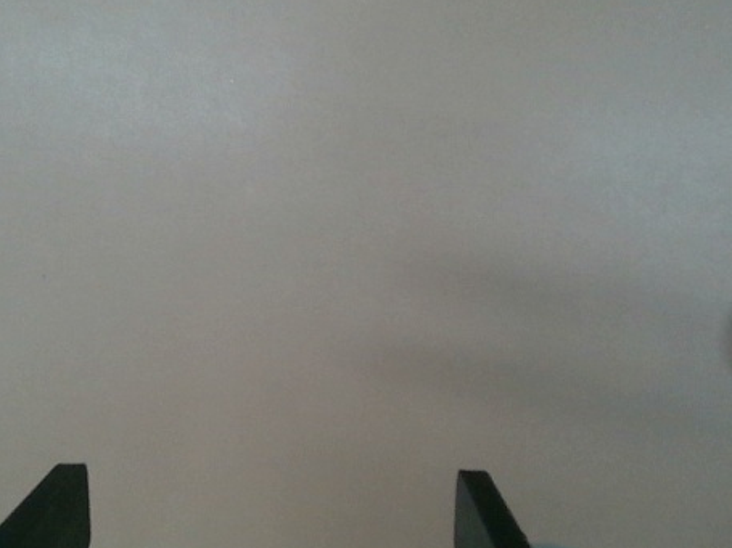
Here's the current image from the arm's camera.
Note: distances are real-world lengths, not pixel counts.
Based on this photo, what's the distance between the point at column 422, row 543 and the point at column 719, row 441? approx 321 mm
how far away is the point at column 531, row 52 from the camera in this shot It's roughly 594 mm from the lens.
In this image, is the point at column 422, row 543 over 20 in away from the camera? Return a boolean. true
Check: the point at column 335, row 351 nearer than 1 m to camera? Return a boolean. true
